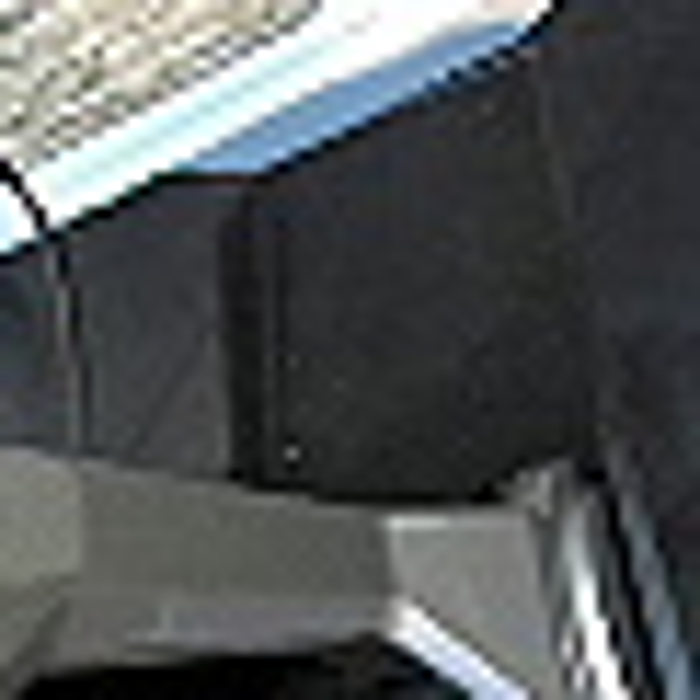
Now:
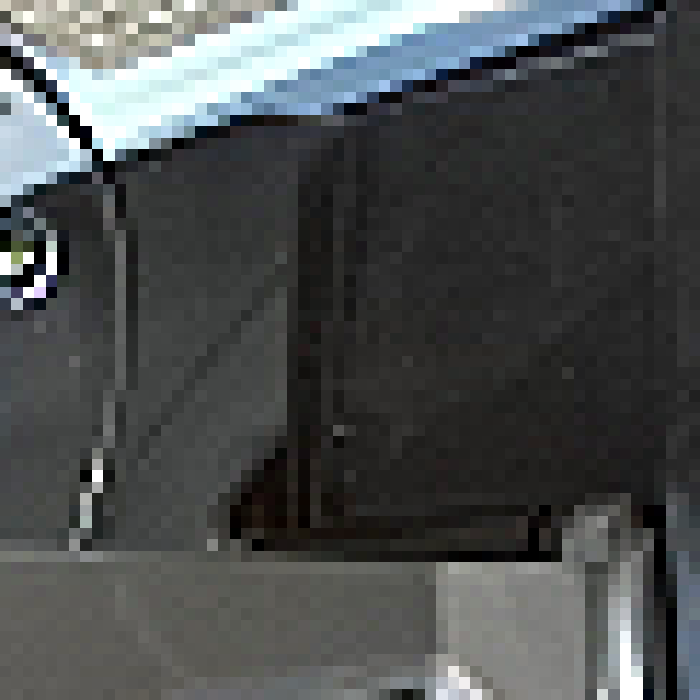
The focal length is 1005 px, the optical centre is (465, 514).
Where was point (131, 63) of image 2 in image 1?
[47, 158]
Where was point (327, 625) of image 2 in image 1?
[267, 548]
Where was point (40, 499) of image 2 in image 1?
hidden
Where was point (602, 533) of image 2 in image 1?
[547, 491]
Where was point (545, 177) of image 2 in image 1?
[450, 191]
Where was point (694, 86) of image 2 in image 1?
[575, 78]
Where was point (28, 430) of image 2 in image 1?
out of view
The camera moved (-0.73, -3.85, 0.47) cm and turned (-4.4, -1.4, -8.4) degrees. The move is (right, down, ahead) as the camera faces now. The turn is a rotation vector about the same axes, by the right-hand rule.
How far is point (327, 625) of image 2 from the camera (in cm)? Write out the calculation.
Same point in image 1: (267, 548)
Lens distortion: small
With the camera's turn undone = (267, 548) rotated by (4.4, 1.4, 8.4) degrees = (295, 444)
Parallax in y = 444 − 625 = -181 px
Pixels from centre = 444 − 514 = -70 px
Depth = (focal length × move down − pixels from centre × move ahead) / parallax = (1005 × (-3.85) − (-70) × 0.47) / (-181) = (-3869.25 − (-32.9)) / (-181) = -3836.35 / (-181) = 21.2 cm
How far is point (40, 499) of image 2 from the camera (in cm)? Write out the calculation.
Same point in image 1: hidden, so can't triangulate
Estimated depth ≈ 56.2 cm
